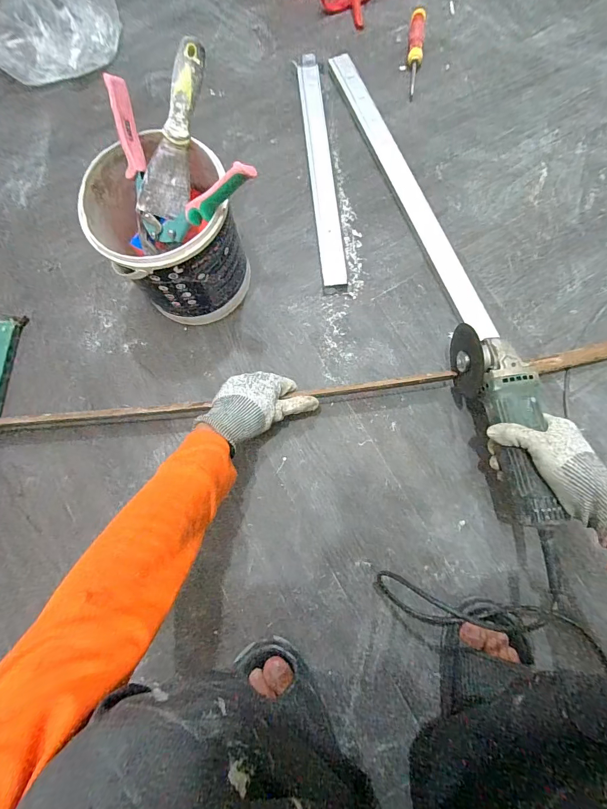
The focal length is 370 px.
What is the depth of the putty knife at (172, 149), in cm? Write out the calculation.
Edges: (199, 41), (150, 223)
Real size parallel to the image plane ≈ 22.5 cm
Size in pixels = √((199 - 150)² + (223 - 41)²) = 188 px
Depth = focal length · real size / size in pixels = 370 · 22.5 / 188 = 44.3 cm
